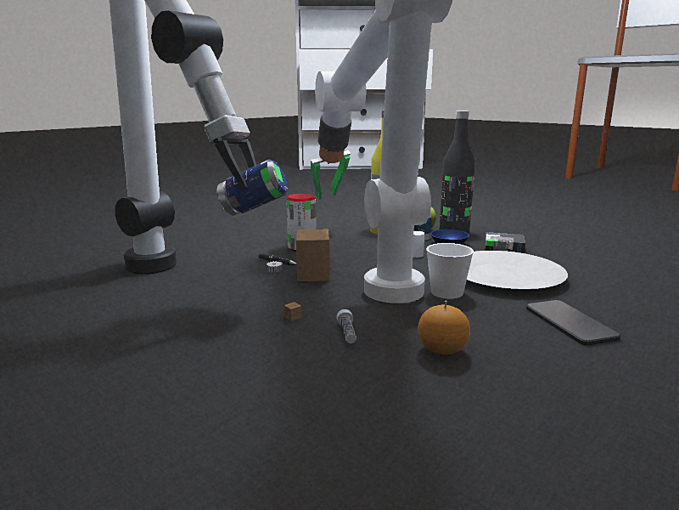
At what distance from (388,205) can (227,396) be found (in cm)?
39.5

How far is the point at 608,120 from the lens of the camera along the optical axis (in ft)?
7.57

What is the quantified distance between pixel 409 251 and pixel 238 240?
528 millimetres

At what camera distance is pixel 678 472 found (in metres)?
0.51

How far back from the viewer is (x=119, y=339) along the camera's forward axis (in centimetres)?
77.7

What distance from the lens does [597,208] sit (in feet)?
5.22

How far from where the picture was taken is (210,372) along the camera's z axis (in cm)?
68.7

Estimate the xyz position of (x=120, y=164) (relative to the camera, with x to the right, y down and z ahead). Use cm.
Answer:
(-105.9, -43.6, 252.0)

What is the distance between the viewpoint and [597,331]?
0.78m

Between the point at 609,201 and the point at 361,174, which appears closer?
the point at 609,201

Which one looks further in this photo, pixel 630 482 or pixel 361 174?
pixel 361 174

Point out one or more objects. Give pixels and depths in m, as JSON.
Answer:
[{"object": "cylinder", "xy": [418, 244], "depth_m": 1.136}, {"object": "can", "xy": [300, 216], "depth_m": 1.156}, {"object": "marker", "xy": [277, 259], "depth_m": 1.107}, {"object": "phone", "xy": [573, 322], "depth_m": 0.810}]

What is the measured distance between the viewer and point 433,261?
0.91 metres

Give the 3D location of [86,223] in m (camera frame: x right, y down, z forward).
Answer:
(-0.692, -0.085, 1.431)

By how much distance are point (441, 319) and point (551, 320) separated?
22.7 cm

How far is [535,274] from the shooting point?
1.03 meters

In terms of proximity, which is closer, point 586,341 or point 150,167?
point 586,341

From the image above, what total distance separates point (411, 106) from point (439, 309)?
0.32 metres
